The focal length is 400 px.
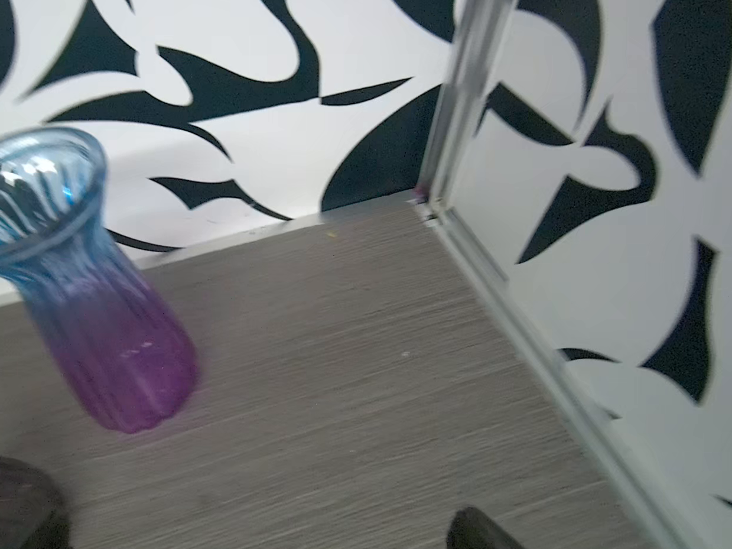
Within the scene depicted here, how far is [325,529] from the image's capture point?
0.291 m

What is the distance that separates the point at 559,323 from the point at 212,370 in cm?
34.6

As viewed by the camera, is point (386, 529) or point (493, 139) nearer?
point (386, 529)

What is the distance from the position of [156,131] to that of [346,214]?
0.253 m

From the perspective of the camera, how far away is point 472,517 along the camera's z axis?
9.2 centimetres

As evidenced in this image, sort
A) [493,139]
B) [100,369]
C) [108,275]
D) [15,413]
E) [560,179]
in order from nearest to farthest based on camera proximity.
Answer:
1. [108,275]
2. [100,369]
3. [15,413]
4. [560,179]
5. [493,139]

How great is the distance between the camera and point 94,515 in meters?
0.263

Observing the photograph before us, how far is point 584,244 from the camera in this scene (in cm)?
41.3

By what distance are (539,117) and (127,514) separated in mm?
485

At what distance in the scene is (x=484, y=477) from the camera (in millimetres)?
335

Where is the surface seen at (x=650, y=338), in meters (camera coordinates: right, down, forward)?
(0.213, 0.049, 0.377)

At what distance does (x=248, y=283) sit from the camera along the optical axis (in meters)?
0.428

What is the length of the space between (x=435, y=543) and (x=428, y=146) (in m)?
0.412

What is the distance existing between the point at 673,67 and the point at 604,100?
0.157 ft

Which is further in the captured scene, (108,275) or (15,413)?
(15,413)

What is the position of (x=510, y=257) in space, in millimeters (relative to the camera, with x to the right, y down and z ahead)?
(150, -15, 499)

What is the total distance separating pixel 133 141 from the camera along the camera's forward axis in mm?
371

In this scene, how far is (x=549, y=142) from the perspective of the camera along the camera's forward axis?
42.5 centimetres

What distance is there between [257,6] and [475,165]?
0.965ft

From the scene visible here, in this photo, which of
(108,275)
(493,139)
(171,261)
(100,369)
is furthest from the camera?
(493,139)

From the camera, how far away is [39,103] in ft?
1.020

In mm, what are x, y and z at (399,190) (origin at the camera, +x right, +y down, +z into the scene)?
(38, -105, 575)

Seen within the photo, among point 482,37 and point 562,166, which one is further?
point 482,37
